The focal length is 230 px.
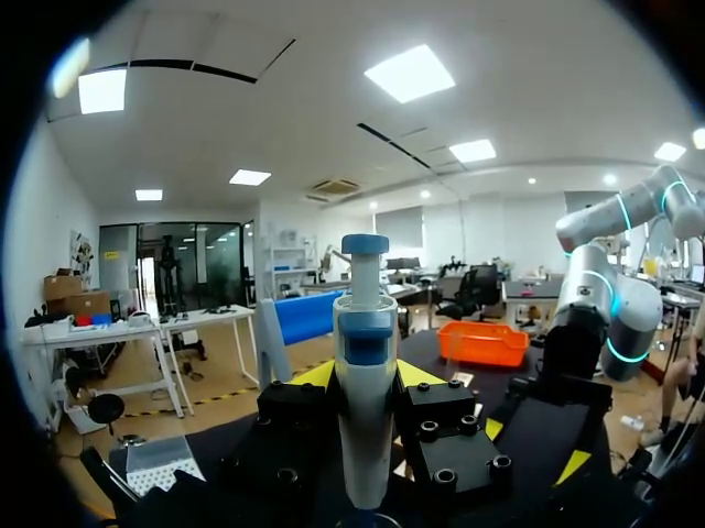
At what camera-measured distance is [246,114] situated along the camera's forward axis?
171.9 centimetres

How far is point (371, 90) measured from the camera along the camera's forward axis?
1635mm

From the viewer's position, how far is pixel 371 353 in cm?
8.2

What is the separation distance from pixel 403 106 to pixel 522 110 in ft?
4.35

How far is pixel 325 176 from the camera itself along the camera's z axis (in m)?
3.77

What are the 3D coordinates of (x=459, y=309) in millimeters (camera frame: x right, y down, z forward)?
(968, 346, 2221)

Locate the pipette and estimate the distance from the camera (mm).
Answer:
(365,407), 82 mm

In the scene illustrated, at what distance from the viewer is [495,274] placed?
10.340 ft

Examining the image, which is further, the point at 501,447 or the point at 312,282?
the point at 312,282

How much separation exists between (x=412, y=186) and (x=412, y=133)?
6.010 feet

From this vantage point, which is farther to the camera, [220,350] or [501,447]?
[220,350]

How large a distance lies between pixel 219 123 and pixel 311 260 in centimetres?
382.2

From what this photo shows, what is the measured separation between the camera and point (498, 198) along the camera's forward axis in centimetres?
446.9

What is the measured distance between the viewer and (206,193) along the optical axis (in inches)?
140.46

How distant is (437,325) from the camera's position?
352.0cm

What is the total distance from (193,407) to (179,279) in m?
1.75

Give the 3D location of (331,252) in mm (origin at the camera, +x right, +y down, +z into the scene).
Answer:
(-437, -304, 3055)

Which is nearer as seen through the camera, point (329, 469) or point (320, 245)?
point (329, 469)
